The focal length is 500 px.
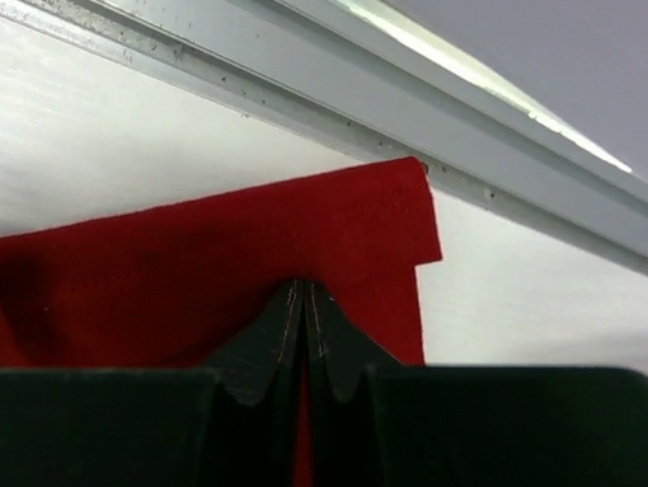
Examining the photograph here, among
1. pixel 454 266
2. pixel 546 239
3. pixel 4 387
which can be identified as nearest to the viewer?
pixel 4 387

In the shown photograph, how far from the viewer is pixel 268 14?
156mm

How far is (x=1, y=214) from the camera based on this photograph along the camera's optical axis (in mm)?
117

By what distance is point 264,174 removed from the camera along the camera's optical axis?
15.2 centimetres

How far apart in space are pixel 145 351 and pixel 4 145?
0.063m

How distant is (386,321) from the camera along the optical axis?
0.528ft

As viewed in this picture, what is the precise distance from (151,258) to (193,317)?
0.78 inches

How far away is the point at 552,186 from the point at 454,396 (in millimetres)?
222

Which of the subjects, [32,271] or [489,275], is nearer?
[32,271]

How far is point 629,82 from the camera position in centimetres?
19.3

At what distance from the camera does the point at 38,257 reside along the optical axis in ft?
0.393

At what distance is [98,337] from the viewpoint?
12.7cm

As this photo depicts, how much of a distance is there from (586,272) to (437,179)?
8.7cm

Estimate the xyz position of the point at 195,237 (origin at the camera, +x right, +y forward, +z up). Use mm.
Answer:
(-34, 132, 2)

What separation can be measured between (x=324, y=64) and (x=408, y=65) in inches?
1.37

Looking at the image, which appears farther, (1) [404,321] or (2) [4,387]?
(1) [404,321]

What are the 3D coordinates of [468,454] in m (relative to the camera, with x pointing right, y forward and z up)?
(0.009, 0.031, -0.013)

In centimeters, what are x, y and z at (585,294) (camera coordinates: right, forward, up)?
(11.5, 22.6, -2.2)

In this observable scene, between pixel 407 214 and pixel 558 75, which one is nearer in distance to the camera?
pixel 407 214

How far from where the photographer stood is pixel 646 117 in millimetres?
212

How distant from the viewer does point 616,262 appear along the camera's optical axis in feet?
0.834

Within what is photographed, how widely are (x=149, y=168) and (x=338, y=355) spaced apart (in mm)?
80

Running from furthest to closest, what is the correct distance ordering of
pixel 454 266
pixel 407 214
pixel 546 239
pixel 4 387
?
pixel 546 239, pixel 454 266, pixel 407 214, pixel 4 387
